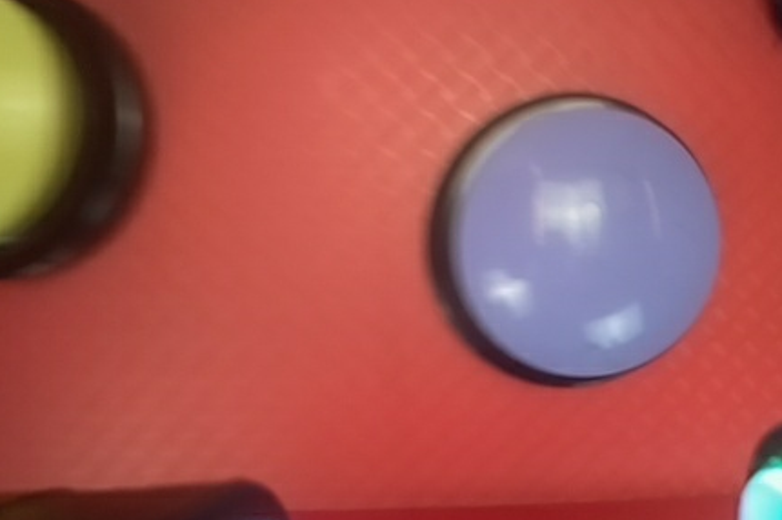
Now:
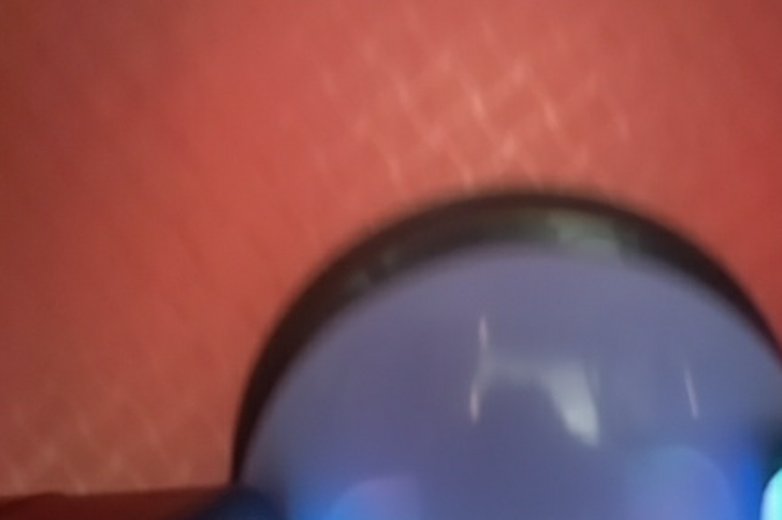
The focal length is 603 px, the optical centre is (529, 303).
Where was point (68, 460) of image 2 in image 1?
[337, 260]
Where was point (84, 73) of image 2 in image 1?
[330, 62]
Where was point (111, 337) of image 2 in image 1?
[357, 192]
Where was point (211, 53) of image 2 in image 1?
[394, 47]
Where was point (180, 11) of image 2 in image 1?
[376, 27]
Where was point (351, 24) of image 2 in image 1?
[460, 26]
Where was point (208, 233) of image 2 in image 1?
[401, 136]
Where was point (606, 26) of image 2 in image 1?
[584, 14]
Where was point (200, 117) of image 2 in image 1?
[392, 79]
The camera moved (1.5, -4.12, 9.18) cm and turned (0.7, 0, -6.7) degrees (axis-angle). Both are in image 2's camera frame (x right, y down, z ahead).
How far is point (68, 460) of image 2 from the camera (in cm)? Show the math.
In image 1: (337, 260)
Lens distortion: too large to triangulate
Depth ~ 8.7 cm
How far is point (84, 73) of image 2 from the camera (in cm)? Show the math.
In image 1: (330, 62)
Lens distortion: too large to triangulate
Depth ~ 8.2 cm
